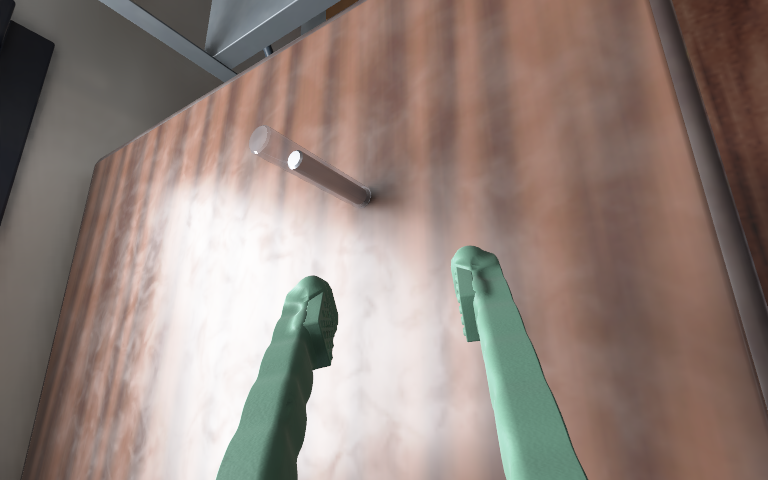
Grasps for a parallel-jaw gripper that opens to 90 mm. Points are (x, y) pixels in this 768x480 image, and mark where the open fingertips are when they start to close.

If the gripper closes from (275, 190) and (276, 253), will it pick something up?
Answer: No

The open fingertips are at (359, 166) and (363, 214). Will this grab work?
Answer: No

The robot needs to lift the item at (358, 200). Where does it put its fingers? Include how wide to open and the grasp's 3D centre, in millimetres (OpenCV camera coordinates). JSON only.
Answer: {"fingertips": [[315, 200], [340, 155]], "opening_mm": 35, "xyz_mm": [-38, -42, 276]}

